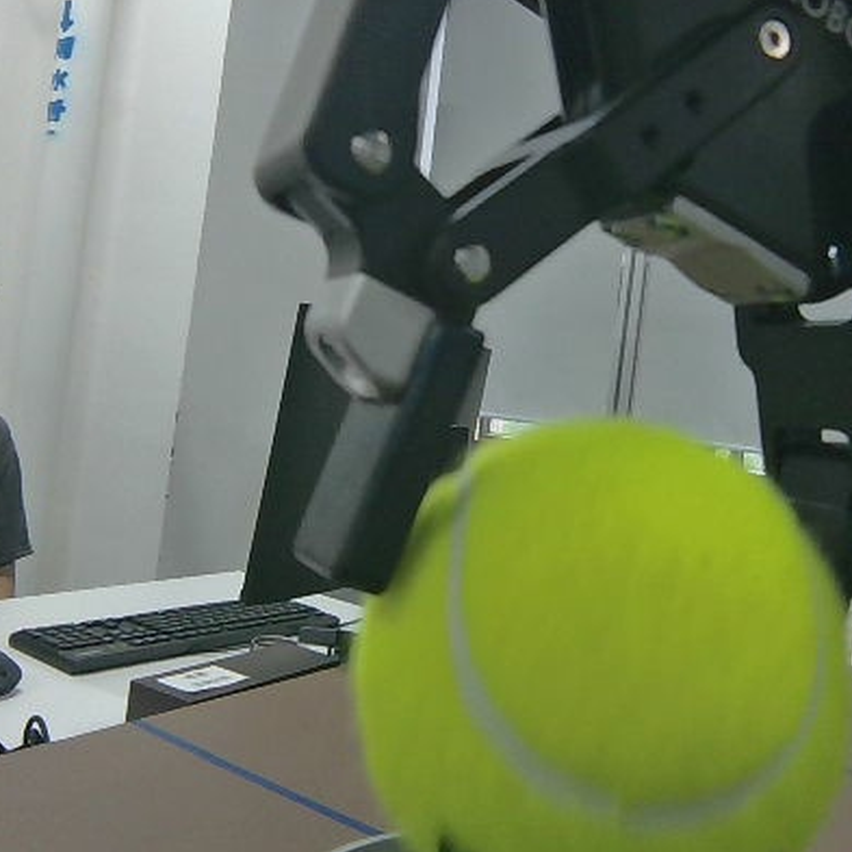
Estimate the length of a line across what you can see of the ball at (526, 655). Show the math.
Physical size ≈ 6.8 cm
Opposite edges: (352, 655), (848, 655)
Size in pixels = 848 − 352 = 496 px
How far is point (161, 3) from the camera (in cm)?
243.6
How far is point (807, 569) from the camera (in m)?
0.131
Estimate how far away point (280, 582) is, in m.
1.059
